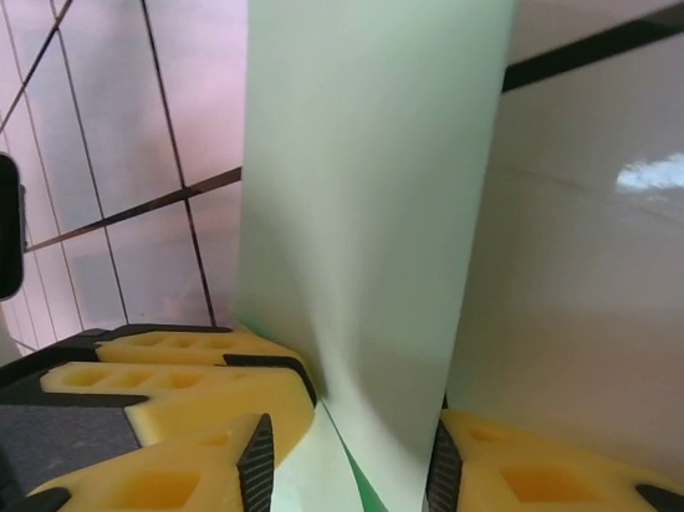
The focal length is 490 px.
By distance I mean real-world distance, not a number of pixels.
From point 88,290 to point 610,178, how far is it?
0.301 meters

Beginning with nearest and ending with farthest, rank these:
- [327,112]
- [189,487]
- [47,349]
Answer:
[189,487] → [327,112] → [47,349]

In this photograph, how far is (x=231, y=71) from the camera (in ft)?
0.450

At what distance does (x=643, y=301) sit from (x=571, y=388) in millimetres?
20

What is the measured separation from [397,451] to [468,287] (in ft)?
0.140

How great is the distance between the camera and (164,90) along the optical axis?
170mm

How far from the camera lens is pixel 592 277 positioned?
0.077 m

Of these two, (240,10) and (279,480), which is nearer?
(240,10)

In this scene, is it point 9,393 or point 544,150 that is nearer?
point 544,150

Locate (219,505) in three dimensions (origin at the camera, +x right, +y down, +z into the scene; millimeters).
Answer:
(-16, 34, 65)

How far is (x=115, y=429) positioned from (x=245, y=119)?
0.085 m

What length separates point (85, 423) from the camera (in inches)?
3.95

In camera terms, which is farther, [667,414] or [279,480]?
[279,480]

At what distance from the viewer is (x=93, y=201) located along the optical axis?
25.4 cm

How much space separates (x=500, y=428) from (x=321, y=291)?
0.056 meters

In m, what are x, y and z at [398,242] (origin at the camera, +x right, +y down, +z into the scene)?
(0.011, -0.003, 0.097)

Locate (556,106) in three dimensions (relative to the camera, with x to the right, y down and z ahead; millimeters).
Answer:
(33, -23, 75)

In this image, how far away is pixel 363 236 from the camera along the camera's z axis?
104 millimetres

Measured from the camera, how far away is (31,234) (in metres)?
0.395

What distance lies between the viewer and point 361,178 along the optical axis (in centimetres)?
10.2

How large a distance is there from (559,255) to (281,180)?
2.88 inches

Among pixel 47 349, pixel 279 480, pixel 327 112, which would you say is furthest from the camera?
pixel 279 480

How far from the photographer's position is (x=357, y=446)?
0.122m
